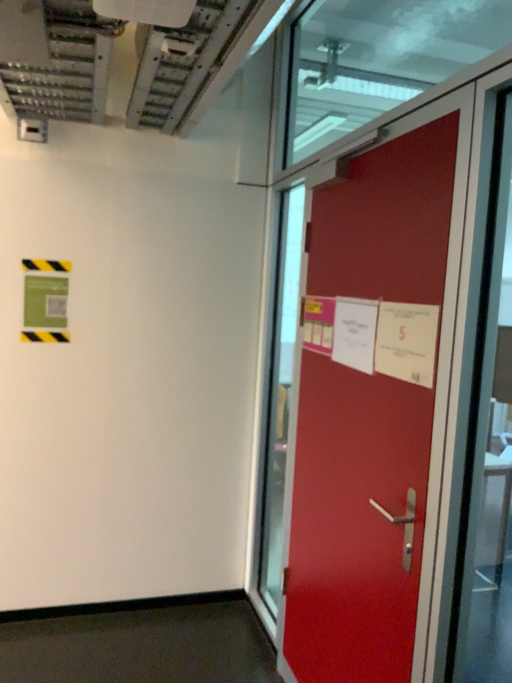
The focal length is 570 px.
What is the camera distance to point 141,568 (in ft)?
9.37

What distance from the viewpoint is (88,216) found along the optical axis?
263 cm

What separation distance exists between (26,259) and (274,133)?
4.30ft

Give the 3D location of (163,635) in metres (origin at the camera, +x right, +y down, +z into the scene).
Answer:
(-0.43, 1.40, 2.67)

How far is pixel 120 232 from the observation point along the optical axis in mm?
2676

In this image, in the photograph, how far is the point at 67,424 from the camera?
2682 millimetres

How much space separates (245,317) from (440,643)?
1780 mm

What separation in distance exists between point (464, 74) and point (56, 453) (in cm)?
227

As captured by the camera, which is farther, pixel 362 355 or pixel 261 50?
pixel 261 50

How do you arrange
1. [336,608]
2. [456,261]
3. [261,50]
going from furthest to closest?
[261,50] → [336,608] → [456,261]

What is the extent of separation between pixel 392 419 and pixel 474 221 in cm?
60

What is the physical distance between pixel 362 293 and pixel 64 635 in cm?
210

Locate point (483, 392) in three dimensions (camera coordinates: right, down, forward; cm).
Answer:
(54, 14, 136)

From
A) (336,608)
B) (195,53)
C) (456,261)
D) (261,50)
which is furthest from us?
(261,50)

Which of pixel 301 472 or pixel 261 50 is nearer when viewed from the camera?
pixel 301 472

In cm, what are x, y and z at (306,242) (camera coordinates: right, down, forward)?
(20, -36, 227)

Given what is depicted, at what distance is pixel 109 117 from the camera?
2.33 metres

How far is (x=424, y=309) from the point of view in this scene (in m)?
1.50

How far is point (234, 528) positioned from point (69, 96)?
2.15 m

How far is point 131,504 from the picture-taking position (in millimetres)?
2807

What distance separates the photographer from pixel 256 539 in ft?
9.59

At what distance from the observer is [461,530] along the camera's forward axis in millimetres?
1411

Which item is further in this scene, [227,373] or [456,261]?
[227,373]
